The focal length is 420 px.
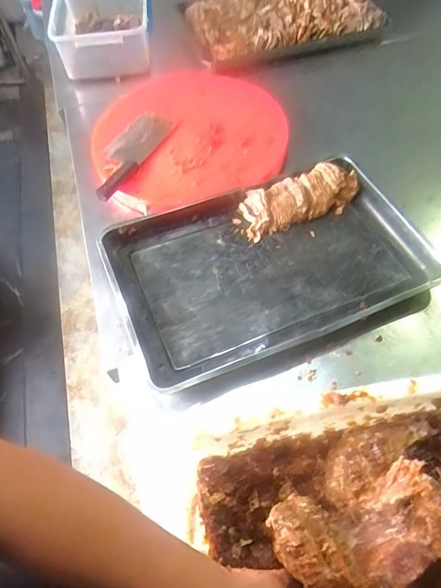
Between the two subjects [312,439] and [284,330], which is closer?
[312,439]

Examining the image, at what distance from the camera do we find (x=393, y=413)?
0.563 m

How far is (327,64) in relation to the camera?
41.98 inches

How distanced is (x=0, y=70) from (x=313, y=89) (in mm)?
2084

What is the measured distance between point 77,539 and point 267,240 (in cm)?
65.9

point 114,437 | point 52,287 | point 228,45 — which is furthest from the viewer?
point 52,287

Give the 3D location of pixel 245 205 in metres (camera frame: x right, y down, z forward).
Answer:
(0.052, -0.182, 0.875)

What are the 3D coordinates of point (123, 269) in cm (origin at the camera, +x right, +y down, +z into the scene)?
(-19.1, -4.8, 84.1)

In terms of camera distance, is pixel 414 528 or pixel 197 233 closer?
pixel 414 528

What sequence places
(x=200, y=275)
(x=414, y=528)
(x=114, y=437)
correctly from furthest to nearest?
(x=114, y=437) > (x=200, y=275) > (x=414, y=528)

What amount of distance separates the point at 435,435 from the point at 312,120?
2.440ft

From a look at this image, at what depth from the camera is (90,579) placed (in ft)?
0.998

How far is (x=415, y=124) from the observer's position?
103.9 centimetres

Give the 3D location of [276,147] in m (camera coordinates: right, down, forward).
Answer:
(0.124, -0.324, 0.942)

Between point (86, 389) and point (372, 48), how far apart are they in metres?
1.403

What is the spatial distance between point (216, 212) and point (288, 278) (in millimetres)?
212

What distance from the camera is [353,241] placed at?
0.844 meters

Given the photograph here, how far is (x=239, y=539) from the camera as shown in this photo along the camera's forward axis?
21.78 inches

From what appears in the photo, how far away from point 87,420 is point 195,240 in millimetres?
977

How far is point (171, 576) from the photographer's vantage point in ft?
1.099

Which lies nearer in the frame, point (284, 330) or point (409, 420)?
point (409, 420)

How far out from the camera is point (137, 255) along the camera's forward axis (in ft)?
2.783

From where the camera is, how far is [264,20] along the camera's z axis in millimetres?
1129
